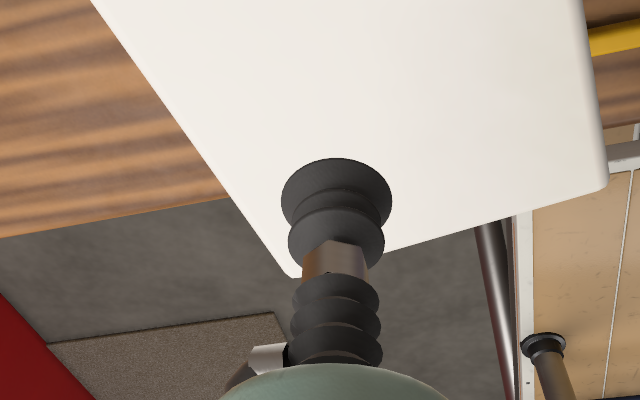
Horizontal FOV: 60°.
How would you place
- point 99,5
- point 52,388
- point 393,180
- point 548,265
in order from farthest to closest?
point 52,388, point 548,265, point 393,180, point 99,5

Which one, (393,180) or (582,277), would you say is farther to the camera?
(582,277)

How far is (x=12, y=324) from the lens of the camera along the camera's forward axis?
2168 millimetres

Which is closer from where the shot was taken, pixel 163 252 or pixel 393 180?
pixel 393 180

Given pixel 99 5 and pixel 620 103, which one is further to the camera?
pixel 620 103

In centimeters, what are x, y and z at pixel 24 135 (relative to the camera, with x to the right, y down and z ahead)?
(-27.7, -6.0, 52.1)

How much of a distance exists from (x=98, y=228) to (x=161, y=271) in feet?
0.905

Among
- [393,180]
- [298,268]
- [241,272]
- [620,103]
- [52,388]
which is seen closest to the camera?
[393,180]

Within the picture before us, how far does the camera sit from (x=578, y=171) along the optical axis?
265 millimetres

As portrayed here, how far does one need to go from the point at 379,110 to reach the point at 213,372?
236.4cm

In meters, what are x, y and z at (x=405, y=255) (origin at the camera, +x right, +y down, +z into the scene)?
(0.300, 0.195, 1.951)

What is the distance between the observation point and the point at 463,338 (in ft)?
7.365

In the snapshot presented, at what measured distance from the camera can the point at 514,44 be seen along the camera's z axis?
0.739ft

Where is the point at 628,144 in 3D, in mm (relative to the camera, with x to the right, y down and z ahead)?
(282, -51, 508)

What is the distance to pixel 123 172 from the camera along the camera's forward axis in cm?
54.6

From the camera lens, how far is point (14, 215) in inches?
23.11

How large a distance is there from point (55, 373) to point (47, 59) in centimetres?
225.3

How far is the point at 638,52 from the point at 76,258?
6.420 feet

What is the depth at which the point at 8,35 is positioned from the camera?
18.02 inches

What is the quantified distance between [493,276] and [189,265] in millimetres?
1280

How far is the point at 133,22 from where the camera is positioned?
0.735ft

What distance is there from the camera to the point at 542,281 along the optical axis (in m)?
0.598

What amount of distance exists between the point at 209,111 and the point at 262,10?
2.11 inches
